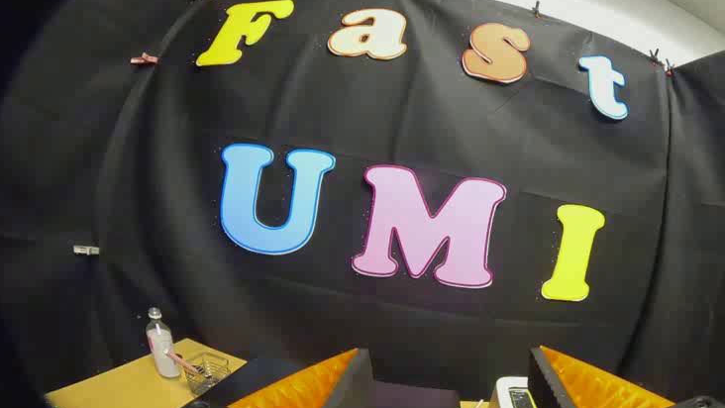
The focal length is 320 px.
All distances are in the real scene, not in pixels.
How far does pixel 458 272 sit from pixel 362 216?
0.287m

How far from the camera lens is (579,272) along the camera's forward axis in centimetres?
71.8

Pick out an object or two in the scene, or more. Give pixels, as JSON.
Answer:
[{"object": "clear bottle", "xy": [159, 344]}, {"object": "small wire basket", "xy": [207, 371]}, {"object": "bench", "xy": [123, 401]}]

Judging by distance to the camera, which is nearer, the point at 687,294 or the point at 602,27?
the point at 687,294

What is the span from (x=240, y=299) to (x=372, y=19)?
3.315ft

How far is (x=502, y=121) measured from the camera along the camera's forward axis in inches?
31.50

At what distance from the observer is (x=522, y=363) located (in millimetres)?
706

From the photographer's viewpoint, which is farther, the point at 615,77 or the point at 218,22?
the point at 218,22

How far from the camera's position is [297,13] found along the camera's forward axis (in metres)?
0.896

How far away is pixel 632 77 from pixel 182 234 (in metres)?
1.586

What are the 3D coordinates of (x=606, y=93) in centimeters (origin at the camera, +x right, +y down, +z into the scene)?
(75.2, -43.8, 77.3)

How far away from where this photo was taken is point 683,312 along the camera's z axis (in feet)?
1.798

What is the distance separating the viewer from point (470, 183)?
0.780 metres

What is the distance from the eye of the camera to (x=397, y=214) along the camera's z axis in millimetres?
793

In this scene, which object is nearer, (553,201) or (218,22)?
(553,201)

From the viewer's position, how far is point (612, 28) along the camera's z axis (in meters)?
0.822

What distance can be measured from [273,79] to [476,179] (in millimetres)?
665

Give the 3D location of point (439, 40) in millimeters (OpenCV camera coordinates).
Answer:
(193, -568, 842)
